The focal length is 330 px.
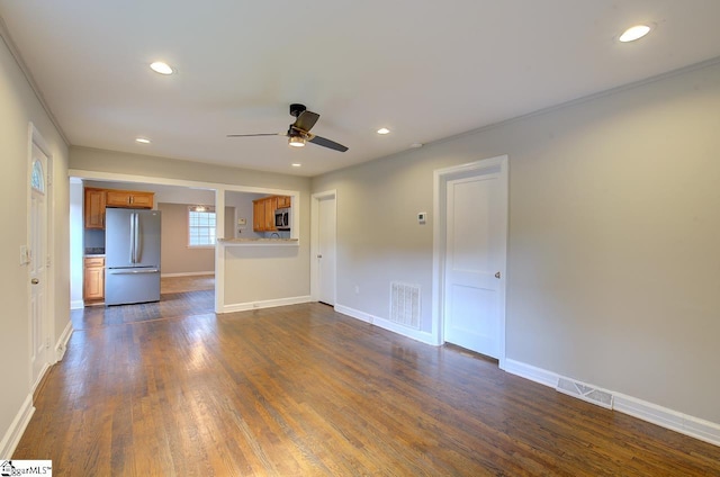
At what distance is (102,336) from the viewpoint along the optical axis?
4324 mm

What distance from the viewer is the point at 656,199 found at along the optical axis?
7.97 feet

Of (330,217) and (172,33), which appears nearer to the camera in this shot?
(172,33)

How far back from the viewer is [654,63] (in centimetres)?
224

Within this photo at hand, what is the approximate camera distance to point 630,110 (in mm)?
2547

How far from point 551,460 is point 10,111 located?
13.1ft

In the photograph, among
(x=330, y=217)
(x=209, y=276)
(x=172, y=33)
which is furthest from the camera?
(x=209, y=276)

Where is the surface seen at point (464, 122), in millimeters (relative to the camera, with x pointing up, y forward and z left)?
(1200, 3398, -1073)

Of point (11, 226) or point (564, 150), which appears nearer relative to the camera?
point (11, 226)

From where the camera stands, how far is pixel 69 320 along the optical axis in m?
4.51

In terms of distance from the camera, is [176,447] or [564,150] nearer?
[176,447]

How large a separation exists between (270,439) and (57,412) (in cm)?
170

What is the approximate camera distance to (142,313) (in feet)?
18.6

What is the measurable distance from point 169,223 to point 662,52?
10861 mm

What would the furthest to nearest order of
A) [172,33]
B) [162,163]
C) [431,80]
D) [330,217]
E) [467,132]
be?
1. [330,217]
2. [162,163]
3. [467,132]
4. [431,80]
5. [172,33]

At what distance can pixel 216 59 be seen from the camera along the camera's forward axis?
224cm

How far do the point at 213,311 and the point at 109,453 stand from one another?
12.8 feet

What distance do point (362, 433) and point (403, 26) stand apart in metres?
2.59

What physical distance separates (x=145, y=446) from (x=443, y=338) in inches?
125

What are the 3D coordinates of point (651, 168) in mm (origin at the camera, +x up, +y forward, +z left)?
(522, 2449, -2169)

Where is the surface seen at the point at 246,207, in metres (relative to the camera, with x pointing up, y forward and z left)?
(0.95, 10.15, 3.48)

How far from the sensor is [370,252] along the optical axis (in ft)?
16.9

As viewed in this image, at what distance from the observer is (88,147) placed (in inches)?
179
